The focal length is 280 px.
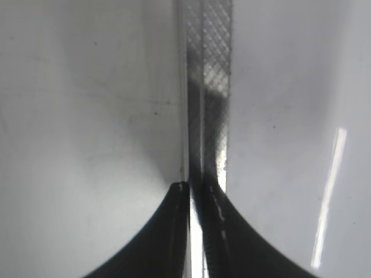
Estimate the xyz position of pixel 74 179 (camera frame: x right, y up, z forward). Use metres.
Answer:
(-0.047, -0.021, 0.122)

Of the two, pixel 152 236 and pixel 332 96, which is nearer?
pixel 152 236

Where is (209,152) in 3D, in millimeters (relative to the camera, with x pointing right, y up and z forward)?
(9, -9, 109)

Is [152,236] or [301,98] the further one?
[301,98]

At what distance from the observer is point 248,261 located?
0.067m

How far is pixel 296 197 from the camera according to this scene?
0.129 metres

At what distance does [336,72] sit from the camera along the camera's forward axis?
0.110 metres

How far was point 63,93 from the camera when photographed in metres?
0.108

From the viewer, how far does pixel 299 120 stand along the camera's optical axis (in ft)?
0.375

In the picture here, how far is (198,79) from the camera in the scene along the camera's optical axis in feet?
0.327

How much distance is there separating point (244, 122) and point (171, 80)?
3.2cm

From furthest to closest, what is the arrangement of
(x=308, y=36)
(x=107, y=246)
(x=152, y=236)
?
(x=107, y=246)
(x=308, y=36)
(x=152, y=236)

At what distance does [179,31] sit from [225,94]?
2.7cm

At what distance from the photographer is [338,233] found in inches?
5.52

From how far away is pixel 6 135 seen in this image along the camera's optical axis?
11.4cm

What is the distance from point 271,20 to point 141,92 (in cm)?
5.3

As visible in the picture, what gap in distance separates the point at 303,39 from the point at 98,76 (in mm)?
75
